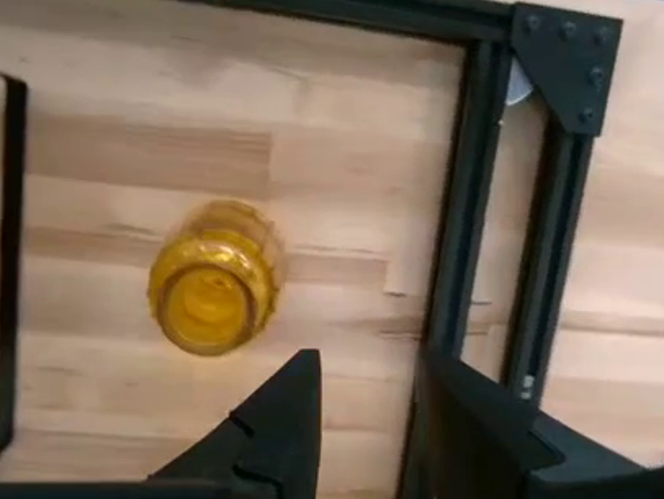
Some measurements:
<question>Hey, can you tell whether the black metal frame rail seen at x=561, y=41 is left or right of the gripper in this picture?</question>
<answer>right</answer>
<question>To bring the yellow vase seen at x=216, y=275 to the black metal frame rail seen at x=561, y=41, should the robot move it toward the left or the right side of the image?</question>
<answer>right</answer>
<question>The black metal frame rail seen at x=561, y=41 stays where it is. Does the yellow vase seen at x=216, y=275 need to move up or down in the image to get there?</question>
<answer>up</answer>
